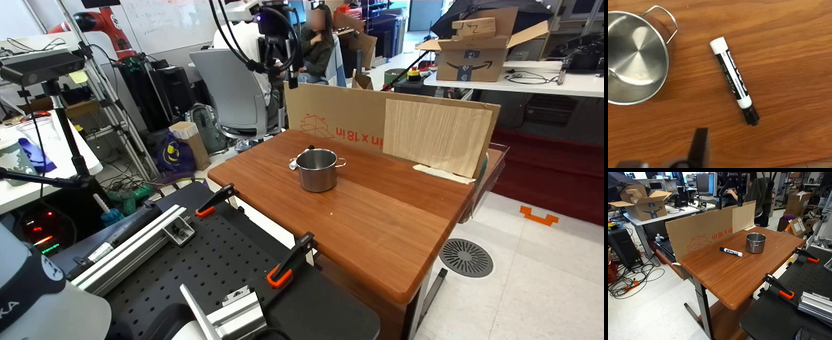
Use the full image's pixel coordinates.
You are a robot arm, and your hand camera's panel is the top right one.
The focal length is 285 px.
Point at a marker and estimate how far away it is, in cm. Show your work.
Pixel: (734, 77)
Edge pixels: (716, 39), (754, 125)
Size in the image = √((754 − 716)² + (125 − 39)²) = 94 px
True size ≈ 12.2 cm
Depth = focal length × true size / size in the image = 285 × 12.2 / 94 = 37.0 cm
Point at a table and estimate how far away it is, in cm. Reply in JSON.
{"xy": [819, 61], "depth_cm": 36.7}
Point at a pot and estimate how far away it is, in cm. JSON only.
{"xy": [621, 56], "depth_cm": 35.3}
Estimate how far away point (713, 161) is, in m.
0.406
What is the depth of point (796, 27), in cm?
35.3
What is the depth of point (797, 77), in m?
0.372
